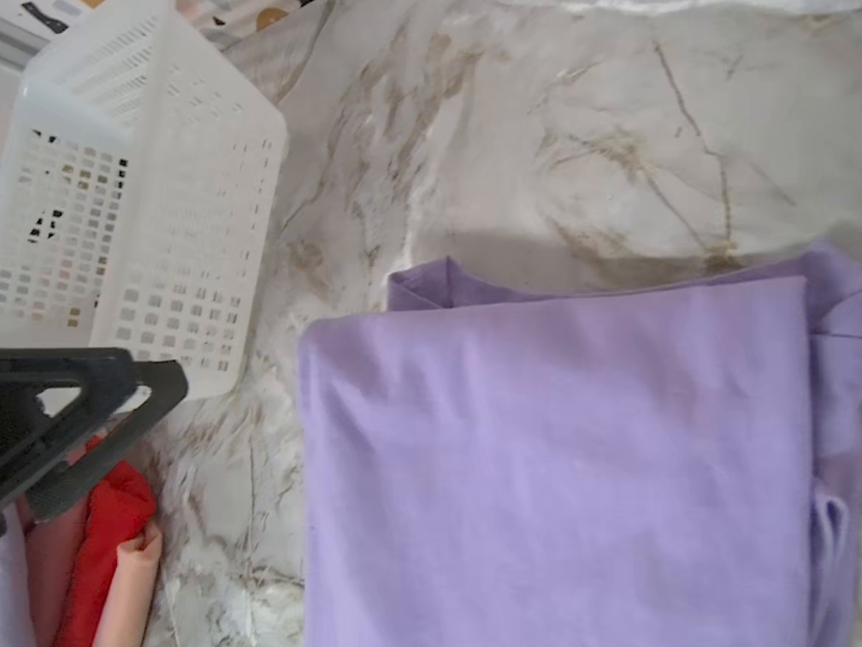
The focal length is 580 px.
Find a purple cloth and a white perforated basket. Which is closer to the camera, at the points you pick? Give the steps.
Purple cloth: at (583, 471), depth ≈ 19.9 cm
White perforated basket: at (144, 153), depth ≈ 31.1 cm
Compare the depths: 19.9 < 31.1
Closer: purple cloth
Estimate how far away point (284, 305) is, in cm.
39.3
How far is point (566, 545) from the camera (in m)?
0.20
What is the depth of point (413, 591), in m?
0.22
